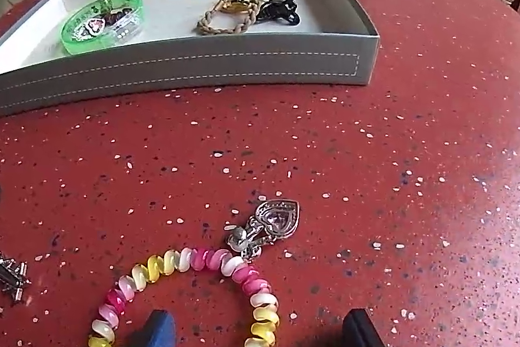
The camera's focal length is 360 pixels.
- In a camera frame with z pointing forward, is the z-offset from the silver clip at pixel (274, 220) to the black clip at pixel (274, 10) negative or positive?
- positive
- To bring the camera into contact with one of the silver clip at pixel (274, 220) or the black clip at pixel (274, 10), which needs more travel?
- the black clip
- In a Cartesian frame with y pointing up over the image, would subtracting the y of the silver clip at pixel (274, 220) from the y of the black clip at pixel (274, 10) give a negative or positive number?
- positive
